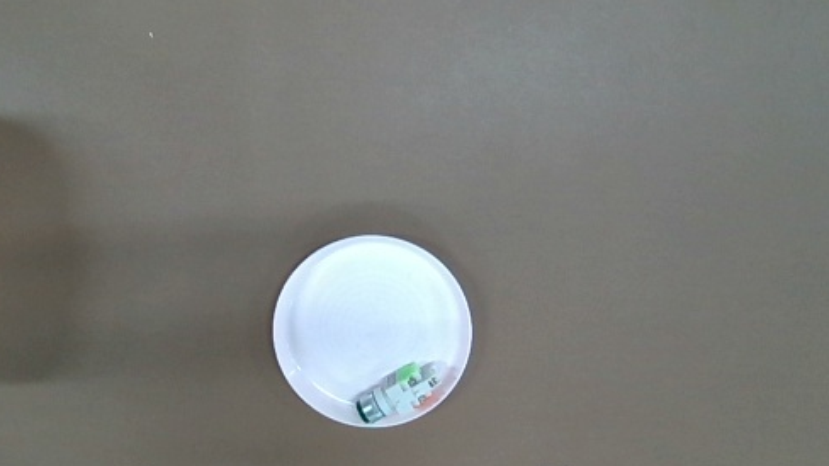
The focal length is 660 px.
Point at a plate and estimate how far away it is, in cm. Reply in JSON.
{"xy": [372, 305], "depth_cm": 62.1}
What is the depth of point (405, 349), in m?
0.627
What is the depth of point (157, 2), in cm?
58.1
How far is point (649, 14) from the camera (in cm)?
57.6
